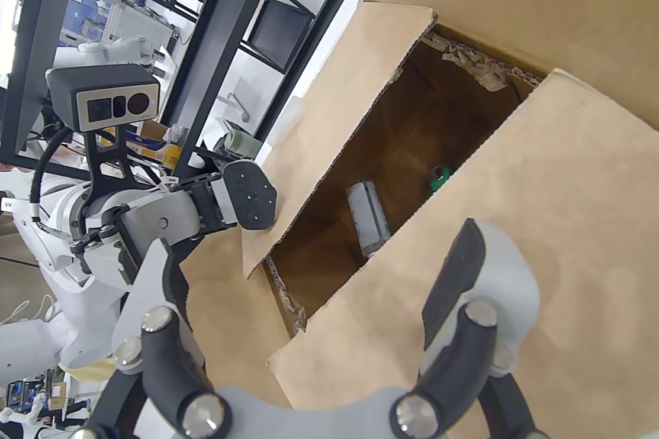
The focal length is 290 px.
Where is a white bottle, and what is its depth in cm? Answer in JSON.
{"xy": [367, 218], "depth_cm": 34.1}
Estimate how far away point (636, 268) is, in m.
0.097
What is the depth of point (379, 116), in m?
0.324
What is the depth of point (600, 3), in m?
0.116
